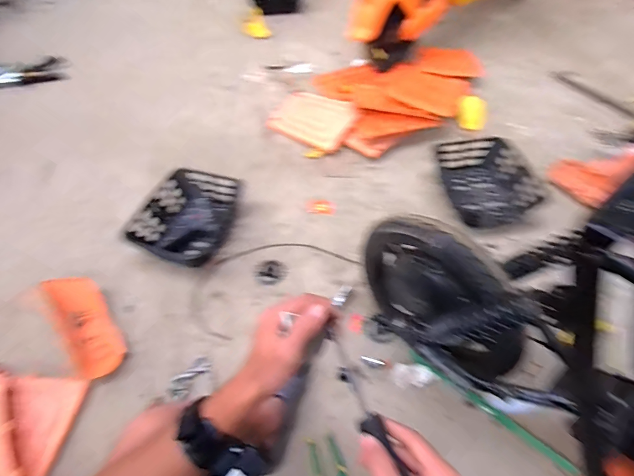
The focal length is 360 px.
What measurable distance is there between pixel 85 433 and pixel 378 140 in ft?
4.010

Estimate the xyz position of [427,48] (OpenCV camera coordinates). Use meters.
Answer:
(0.499, -0.852, 1.610)

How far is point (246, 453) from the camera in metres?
0.361

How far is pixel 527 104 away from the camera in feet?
4.899

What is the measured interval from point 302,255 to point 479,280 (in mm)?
594

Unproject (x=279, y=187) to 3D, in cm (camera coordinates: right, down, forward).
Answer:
(-13.4, -18.0, 127.2)

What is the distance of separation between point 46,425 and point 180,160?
96.2cm

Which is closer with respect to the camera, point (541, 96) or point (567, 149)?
point (567, 149)

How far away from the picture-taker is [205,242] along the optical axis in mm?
1107

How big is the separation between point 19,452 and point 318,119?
1.287m

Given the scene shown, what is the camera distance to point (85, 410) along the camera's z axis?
841 mm

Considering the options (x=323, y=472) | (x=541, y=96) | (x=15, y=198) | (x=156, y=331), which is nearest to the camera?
(x=323, y=472)

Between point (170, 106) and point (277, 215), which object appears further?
point (170, 106)

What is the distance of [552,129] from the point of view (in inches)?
54.91

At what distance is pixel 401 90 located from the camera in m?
1.596

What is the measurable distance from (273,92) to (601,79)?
5.006 feet

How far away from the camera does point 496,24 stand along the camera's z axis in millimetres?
1822

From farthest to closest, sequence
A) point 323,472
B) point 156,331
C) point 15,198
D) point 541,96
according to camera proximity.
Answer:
point 541,96, point 15,198, point 156,331, point 323,472

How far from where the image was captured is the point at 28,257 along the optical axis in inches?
44.61

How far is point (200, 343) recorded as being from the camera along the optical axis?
939mm

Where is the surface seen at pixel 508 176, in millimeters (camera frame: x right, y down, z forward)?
(638, -206, 1191)

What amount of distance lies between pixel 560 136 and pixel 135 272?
1.578 meters

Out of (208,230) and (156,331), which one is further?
(208,230)
